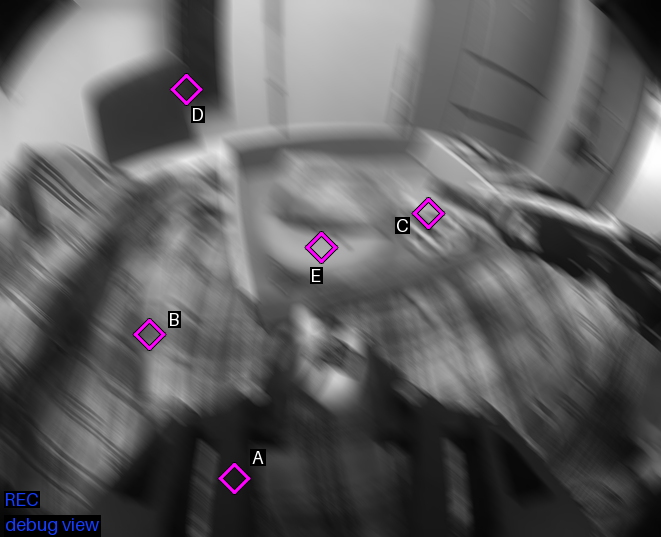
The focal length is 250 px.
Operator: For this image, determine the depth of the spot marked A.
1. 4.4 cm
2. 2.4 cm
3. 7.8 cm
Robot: 1. 4.4 cm
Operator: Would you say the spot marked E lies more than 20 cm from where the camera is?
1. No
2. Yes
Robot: 1. No
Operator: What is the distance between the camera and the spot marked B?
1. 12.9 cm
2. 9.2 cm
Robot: 1. 12.9 cm
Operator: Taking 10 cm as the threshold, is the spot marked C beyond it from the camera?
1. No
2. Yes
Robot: 2. Yes
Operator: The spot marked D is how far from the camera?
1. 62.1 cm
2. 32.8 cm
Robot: 1. 62.1 cm
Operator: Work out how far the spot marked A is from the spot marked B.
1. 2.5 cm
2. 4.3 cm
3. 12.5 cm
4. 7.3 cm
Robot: 3. 12.5 cm
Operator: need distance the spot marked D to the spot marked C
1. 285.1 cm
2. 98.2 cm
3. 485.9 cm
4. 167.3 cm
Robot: 2. 98.2 cm
